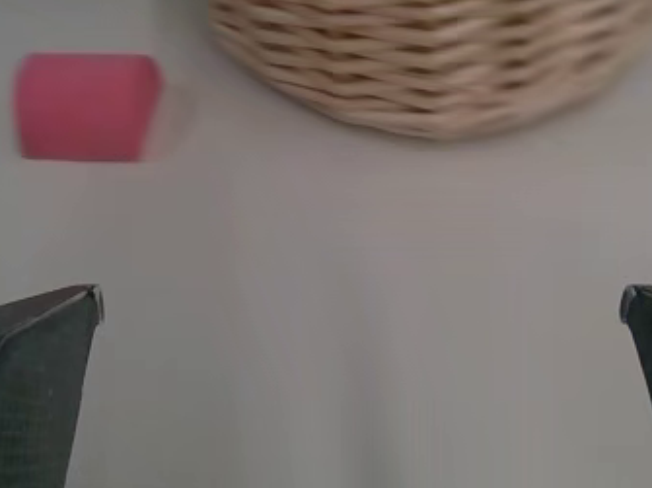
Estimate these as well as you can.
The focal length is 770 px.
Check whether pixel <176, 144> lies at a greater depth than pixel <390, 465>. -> yes
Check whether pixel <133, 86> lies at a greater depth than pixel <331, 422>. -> yes
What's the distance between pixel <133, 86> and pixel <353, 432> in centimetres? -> 14.8cm
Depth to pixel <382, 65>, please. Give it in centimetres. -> 25.1cm
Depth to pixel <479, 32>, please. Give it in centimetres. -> 23.7cm
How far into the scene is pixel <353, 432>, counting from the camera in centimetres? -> 22.2cm
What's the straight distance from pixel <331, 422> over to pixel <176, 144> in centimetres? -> 13.2cm
